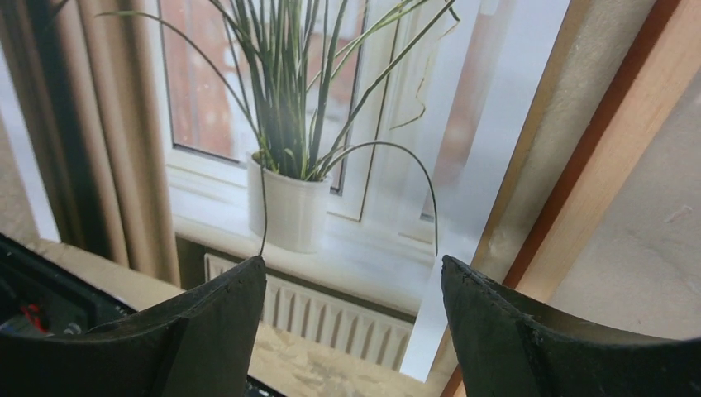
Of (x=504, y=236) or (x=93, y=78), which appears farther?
(x=93, y=78)

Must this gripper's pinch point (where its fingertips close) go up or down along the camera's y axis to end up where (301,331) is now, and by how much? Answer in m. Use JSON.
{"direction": "down", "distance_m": 0.058}

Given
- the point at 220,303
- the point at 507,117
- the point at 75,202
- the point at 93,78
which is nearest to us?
the point at 220,303

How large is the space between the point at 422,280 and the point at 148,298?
21.8cm

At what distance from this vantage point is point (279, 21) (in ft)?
0.497

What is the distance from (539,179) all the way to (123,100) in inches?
8.48

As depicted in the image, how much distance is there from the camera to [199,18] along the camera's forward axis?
161mm

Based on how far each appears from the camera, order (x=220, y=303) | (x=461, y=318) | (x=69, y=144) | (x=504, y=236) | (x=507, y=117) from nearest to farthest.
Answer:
(x=220, y=303) < (x=461, y=318) < (x=507, y=117) < (x=504, y=236) < (x=69, y=144)

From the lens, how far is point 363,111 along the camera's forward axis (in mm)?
160

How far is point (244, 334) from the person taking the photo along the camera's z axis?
117 millimetres

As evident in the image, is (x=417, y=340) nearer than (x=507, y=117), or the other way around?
(x=507, y=117)

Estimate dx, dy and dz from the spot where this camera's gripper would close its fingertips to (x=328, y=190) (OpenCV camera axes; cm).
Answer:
(-1.3, -3.3, 3.4)

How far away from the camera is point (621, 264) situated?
0.509 feet

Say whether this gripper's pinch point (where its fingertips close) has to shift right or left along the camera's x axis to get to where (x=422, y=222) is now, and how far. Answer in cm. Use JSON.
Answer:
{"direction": "right", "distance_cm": 3.4}

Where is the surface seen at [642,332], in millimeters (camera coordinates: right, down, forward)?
(134, 60, 166)

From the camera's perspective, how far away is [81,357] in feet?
0.161

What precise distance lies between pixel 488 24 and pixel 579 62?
3.5 cm

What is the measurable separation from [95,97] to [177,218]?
81 millimetres

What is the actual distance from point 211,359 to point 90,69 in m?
0.186

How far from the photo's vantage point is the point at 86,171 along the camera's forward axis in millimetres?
232

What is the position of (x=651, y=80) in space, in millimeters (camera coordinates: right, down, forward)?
(103, -43, 124)

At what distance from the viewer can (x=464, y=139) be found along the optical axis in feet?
0.500

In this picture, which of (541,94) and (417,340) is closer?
(541,94)

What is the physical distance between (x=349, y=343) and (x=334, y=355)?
1.8 centimetres

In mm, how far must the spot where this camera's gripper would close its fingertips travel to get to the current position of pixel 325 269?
60

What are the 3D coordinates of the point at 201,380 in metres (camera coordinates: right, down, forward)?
(-0.038, 0.043, 0.086)

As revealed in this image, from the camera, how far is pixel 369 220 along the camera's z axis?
0.602 feet
